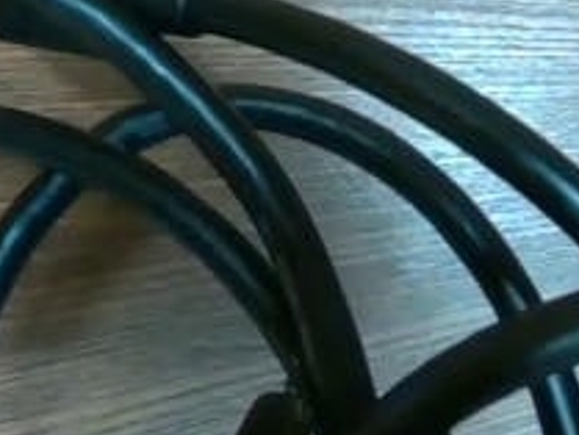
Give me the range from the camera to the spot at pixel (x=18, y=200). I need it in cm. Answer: 13.2 cm
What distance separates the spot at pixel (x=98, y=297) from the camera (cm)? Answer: 15.2 cm
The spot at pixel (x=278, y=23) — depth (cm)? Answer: 9.9 cm
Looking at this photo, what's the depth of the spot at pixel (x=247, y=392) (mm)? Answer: 169 mm
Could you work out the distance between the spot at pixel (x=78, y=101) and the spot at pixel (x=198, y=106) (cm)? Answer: 5.5 cm
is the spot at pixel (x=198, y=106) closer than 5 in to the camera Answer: yes
